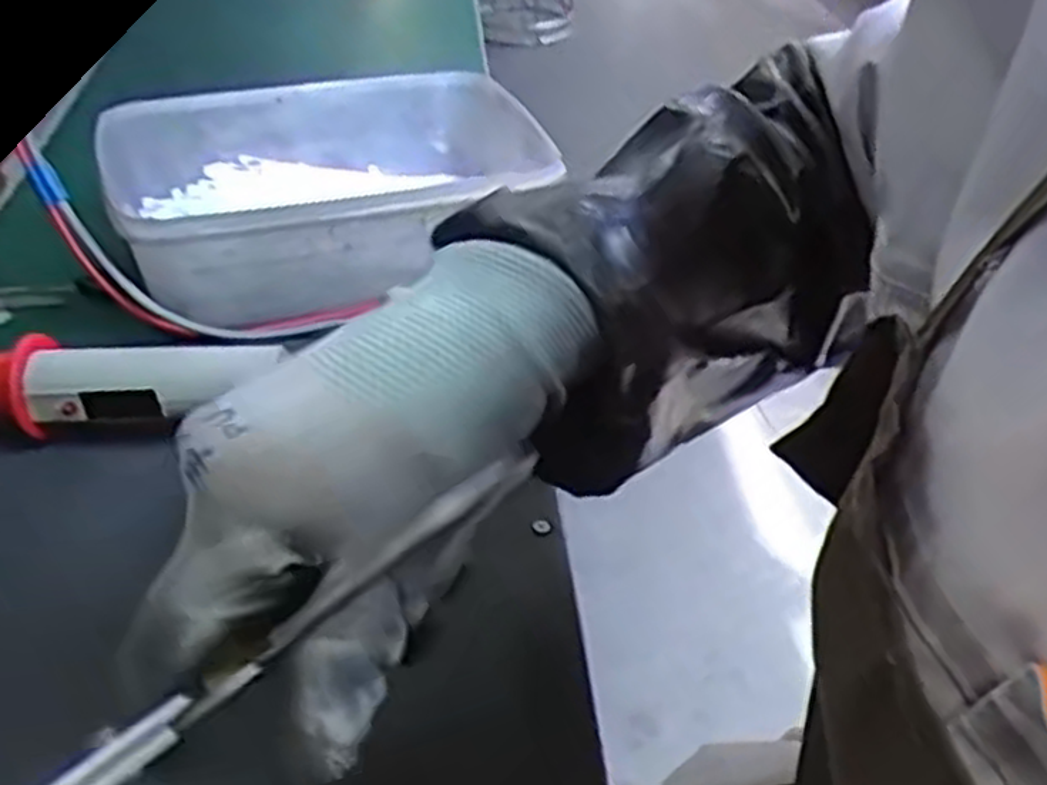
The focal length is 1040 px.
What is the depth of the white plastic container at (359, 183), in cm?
57.5
